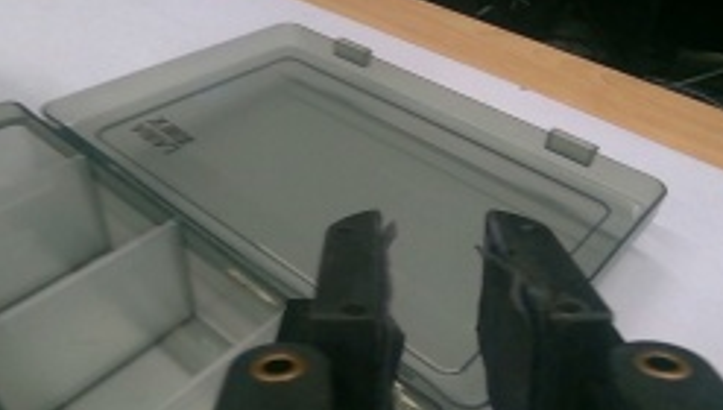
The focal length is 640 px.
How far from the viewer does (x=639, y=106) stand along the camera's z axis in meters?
0.372

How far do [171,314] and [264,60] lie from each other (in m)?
0.187

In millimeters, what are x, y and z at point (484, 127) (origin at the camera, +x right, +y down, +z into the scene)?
(60, -37, 307)

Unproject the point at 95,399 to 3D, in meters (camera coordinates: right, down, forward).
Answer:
(-0.078, 0.057, 0.185)

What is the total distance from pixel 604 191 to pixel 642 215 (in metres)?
0.022

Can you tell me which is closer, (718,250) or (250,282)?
(250,282)

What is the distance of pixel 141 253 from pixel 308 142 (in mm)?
125

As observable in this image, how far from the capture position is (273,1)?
417 millimetres

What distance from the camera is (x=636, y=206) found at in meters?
0.262

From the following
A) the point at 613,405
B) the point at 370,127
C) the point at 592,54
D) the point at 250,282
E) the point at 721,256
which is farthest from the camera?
the point at 592,54

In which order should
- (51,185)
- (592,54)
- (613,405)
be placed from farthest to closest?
(592,54) → (51,185) → (613,405)

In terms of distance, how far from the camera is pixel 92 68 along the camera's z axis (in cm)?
33.9

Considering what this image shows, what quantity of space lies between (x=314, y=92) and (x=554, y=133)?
12.1 centimetres

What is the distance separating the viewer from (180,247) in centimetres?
19.0

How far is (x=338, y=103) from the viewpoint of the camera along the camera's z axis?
31.6 cm

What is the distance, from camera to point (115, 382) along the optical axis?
190mm

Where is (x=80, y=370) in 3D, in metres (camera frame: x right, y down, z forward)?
(-0.080, 0.047, 0.182)

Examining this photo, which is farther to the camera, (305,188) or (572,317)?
(305,188)

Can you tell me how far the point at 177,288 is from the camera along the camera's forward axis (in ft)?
0.646

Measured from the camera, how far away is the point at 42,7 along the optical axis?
39.4 cm

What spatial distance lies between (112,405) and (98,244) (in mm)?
65

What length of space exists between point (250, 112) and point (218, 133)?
0.073ft

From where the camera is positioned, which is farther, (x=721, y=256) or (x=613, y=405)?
(x=721, y=256)
